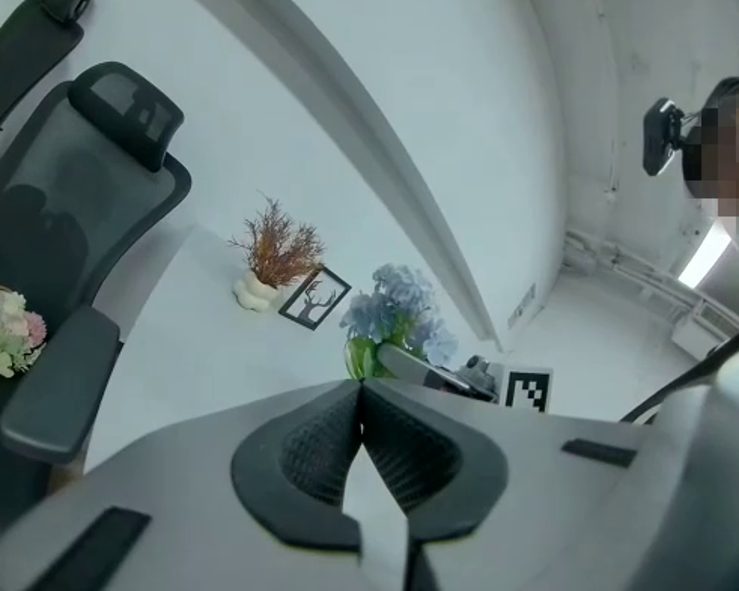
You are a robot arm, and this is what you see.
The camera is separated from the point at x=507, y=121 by 94.2 centimeters.
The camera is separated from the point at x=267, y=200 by 73.9 centimeters.
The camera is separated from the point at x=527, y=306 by 243.6 centimeters.
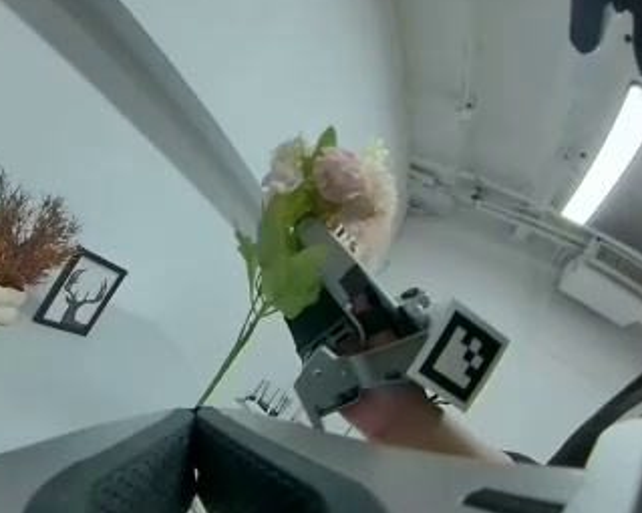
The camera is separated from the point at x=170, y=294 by 117.0 centimeters.
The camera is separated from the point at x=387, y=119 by 216.7 centimeters.
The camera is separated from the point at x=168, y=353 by 89.7 centimeters.
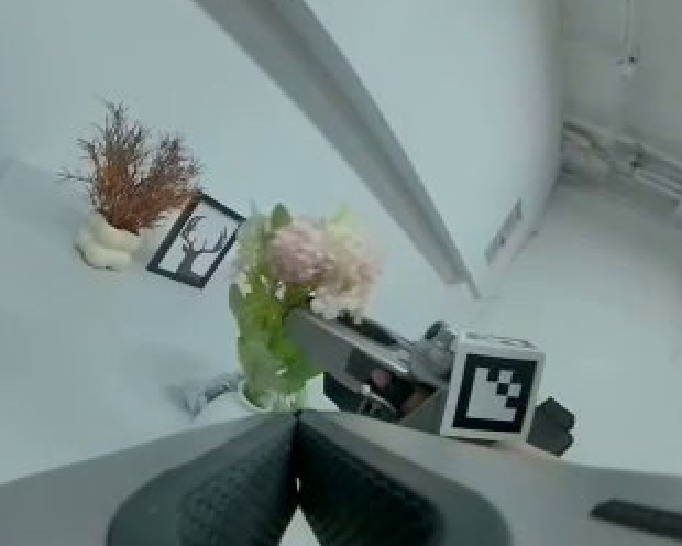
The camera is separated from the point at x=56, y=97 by 52.8 centimeters.
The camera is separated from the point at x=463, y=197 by 176.5 centimeters.
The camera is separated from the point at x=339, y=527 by 8.7 centimeters.
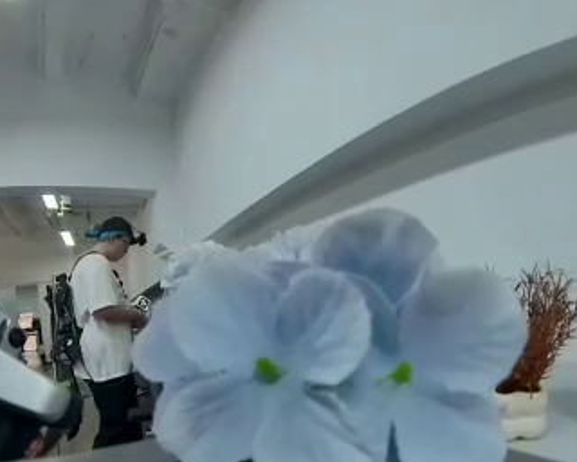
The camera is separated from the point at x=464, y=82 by 57.0 centimeters.
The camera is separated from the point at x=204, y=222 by 186.1 centimeters.
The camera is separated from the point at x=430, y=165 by 78.5 centimeters.
